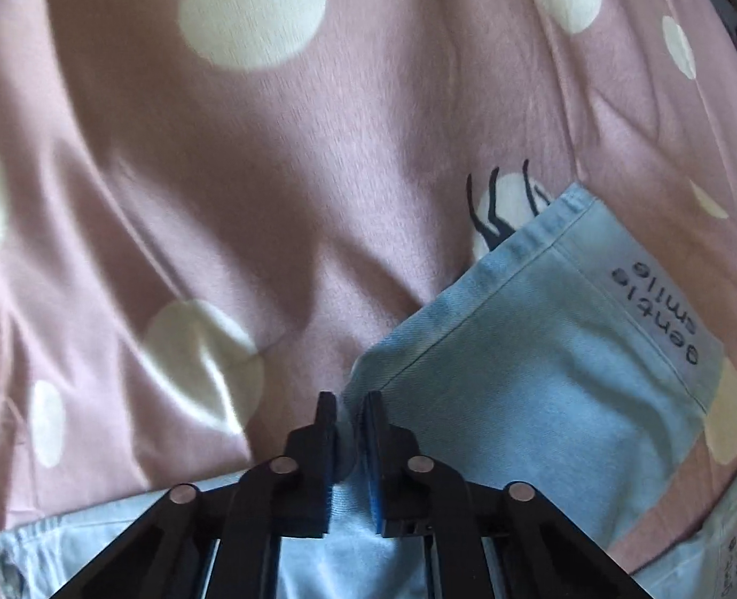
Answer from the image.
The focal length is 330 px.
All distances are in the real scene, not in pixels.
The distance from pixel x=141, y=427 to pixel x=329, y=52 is 221 mm.
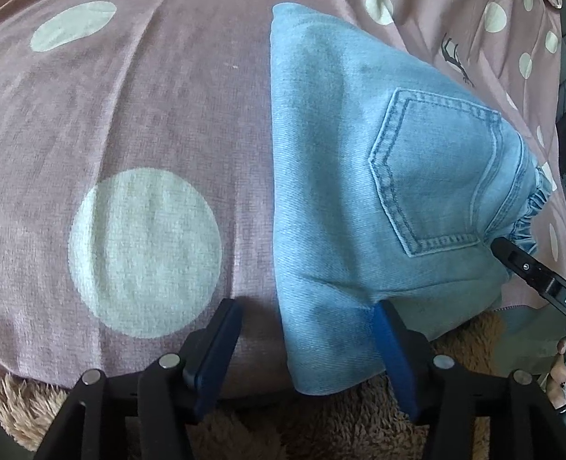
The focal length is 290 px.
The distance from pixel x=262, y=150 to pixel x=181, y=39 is 99 mm.
